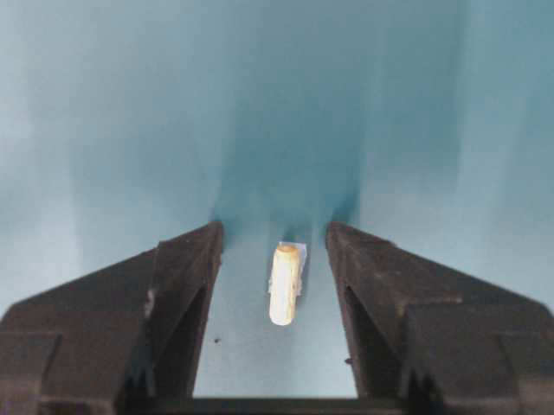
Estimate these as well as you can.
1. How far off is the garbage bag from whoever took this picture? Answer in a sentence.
I can't find the garbage bag in this picture.
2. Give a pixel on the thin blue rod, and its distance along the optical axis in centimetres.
I can't find the thin blue rod in this picture.
